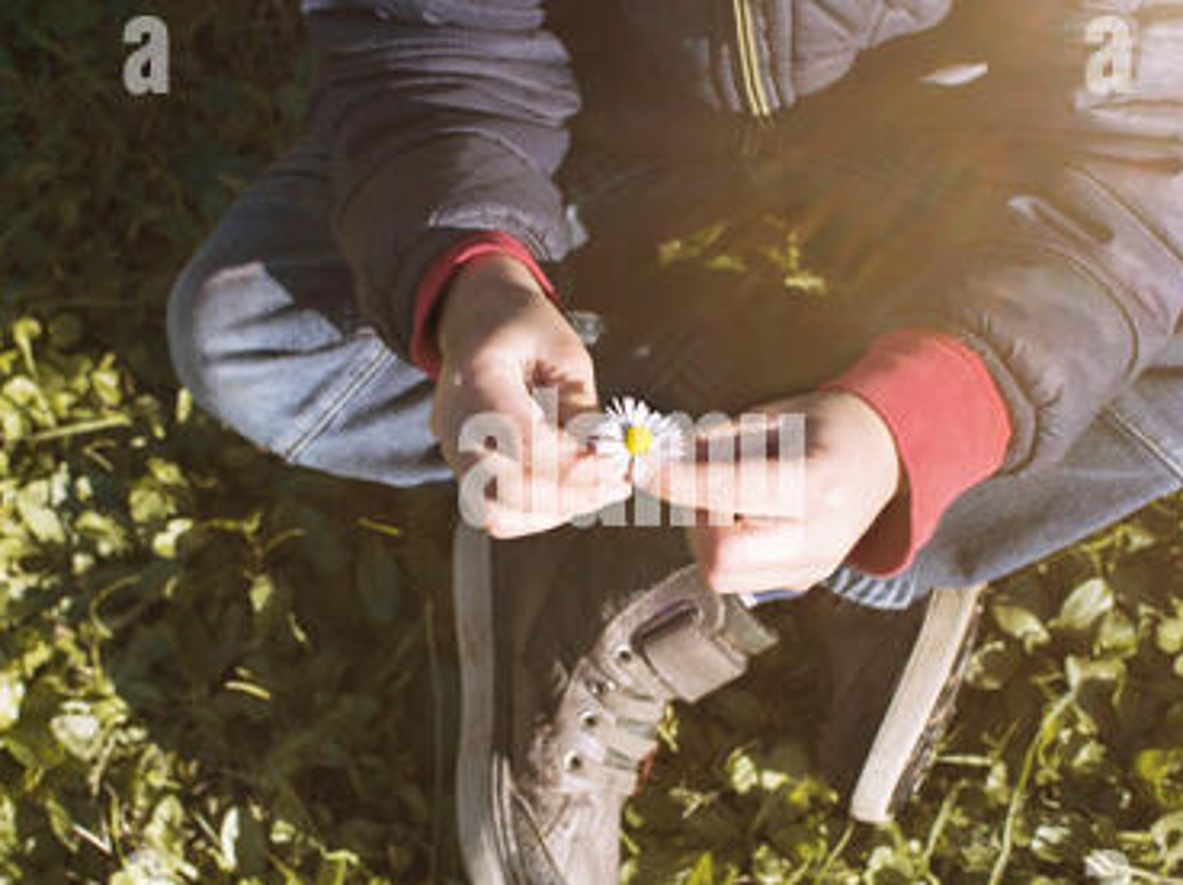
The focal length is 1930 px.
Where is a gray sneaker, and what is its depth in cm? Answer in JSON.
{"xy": [572, 713], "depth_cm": 77.9}
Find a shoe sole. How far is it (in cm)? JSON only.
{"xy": [482, 745], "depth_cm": 79.8}
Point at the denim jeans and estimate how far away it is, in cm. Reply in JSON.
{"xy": [620, 206], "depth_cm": 74.9}
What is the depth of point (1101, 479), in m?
0.709
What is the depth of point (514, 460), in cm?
59.5
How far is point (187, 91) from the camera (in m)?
0.910
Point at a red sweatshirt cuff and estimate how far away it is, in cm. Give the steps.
Pixel: (928, 434)
Endpoints: (905, 569), (937, 331)
Span in the image = √((937 - 905)² + (569 - 331)²) = 240 px
True span ≈ 7.8 cm
Distance from the camera = focal length · true span / span in the image = 1930 · 7.8 / 240 = 62.7 cm
